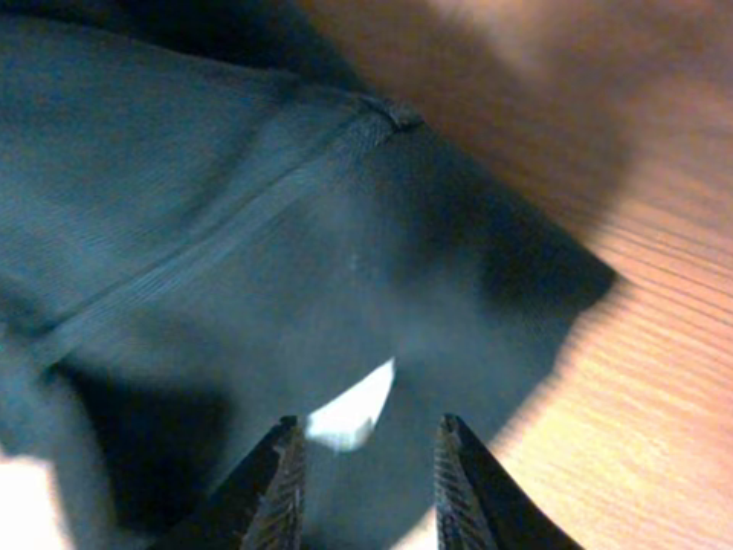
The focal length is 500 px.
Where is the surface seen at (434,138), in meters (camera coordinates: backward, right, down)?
(-0.145, 0.020, -0.040)

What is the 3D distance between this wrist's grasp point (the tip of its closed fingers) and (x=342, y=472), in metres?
0.108

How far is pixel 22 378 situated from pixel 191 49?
13.8 cm

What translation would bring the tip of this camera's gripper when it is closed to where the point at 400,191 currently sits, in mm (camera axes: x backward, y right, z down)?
(-52, 10, -59)

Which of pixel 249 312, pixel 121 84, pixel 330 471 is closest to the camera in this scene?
pixel 121 84

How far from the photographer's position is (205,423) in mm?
192

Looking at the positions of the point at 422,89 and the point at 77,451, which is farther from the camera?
the point at 77,451

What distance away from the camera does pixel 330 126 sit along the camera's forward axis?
13.9cm

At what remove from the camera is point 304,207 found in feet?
0.493

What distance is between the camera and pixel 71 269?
16.6 cm

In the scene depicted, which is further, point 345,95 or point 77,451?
point 77,451

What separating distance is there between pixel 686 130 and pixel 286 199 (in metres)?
0.117

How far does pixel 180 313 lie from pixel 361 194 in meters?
0.076

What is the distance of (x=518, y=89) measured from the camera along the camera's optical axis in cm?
14.1

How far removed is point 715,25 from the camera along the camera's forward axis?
129 millimetres

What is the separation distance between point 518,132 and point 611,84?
0.028 meters

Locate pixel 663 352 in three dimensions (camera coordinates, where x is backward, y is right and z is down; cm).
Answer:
(-16.1, 9.8, 2.5)

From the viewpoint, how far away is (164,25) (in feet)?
0.478

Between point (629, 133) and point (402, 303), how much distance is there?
0.083 metres

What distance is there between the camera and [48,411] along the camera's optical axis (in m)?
0.191

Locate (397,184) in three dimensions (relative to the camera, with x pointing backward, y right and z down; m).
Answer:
(-0.146, 0.009, -0.027)

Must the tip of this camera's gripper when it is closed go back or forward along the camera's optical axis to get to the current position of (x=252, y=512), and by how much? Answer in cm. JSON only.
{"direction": "back", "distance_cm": 2.8}

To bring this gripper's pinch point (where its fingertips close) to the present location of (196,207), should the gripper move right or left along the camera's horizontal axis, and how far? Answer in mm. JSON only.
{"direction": "left", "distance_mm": 53}

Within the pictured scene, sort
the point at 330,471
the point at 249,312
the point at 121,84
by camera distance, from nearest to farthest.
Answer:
1. the point at 121,84
2. the point at 249,312
3. the point at 330,471

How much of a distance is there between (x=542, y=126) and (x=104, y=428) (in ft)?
0.632

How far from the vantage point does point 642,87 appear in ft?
0.446

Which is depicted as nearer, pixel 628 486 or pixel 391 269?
pixel 391 269
